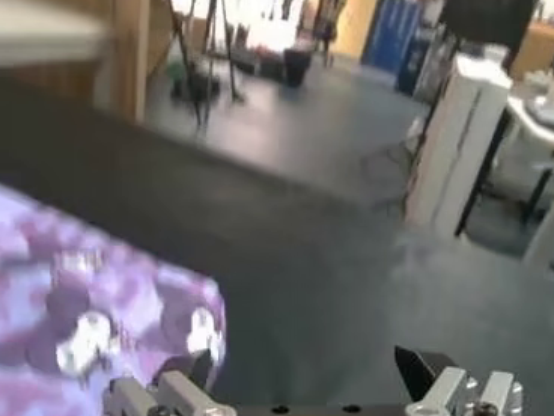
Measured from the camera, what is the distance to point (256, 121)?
11.897ft

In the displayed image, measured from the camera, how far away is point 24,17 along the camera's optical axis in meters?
1.070

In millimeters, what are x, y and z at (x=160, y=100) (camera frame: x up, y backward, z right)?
(749, -3542, -817)

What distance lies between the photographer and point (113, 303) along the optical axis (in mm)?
221

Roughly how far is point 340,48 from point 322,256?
5609 millimetres

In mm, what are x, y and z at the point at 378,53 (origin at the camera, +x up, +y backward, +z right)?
(1707, -5632, 1133)

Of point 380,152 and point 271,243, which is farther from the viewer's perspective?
point 380,152

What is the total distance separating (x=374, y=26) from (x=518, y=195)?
10.334 ft

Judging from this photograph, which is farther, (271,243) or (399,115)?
(399,115)

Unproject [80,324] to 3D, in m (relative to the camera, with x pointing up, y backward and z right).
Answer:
(-0.049, -0.207, -0.083)

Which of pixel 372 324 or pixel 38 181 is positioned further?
pixel 38 181

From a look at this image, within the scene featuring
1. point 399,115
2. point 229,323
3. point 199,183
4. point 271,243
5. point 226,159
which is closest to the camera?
point 229,323

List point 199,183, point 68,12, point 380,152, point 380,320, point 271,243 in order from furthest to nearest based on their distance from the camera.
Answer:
point 380,152
point 68,12
point 199,183
point 271,243
point 380,320

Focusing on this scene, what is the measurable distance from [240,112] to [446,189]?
2.743 meters

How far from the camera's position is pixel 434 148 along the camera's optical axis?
1.185 m

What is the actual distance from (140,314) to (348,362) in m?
0.133

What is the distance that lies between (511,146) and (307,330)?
3139mm

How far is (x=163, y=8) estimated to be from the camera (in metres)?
3.716

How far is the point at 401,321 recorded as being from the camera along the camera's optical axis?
0.343 metres

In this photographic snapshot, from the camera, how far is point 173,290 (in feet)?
0.805

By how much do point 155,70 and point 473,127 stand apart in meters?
3.370

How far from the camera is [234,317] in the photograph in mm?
307

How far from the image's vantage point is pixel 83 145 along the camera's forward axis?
49.6 centimetres
